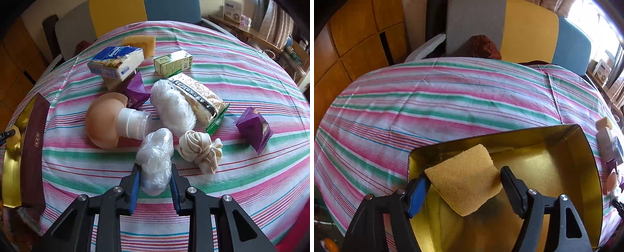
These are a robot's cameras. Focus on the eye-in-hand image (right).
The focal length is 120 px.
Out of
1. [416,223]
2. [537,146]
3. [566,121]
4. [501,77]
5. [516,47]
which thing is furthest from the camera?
[516,47]

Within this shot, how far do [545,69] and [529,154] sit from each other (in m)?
0.341

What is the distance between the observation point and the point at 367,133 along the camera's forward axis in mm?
191

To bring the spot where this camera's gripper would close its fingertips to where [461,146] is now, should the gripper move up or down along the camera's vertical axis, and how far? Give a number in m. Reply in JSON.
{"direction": "up", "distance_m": 0.021}

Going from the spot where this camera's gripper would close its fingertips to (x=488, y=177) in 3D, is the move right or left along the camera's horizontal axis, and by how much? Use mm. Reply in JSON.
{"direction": "right", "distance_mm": 21}

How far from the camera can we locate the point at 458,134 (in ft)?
0.617

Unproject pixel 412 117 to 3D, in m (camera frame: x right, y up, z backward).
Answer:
(-0.101, 0.033, -0.206)

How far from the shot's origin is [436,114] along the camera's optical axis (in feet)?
0.679

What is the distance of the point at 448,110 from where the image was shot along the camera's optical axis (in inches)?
8.32

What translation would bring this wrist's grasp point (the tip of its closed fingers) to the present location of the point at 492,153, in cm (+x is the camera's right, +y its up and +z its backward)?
(3.9, 0.8, -4.0)

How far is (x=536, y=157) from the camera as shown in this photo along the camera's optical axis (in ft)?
0.542

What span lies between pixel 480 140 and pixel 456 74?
0.209m

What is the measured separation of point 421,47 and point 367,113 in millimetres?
448

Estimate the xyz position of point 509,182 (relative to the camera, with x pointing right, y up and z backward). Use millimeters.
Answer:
(35, -39, -88)

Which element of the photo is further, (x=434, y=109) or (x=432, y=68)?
(x=432, y=68)

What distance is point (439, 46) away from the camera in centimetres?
64.6

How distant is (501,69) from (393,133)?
0.301m

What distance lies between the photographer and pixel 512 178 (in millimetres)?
88

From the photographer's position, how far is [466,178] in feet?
0.340

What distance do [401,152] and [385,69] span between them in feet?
1.250

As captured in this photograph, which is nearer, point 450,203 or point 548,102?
point 450,203

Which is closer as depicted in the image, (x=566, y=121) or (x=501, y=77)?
(x=566, y=121)

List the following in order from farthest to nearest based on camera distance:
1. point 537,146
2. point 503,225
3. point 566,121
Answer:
point 566,121 > point 537,146 > point 503,225

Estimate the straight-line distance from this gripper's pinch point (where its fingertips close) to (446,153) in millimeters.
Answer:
37

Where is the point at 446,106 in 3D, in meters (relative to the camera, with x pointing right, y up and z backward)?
(-0.036, 0.054, -0.216)

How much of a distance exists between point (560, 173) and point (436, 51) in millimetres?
917

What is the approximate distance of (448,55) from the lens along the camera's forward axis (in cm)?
69.1
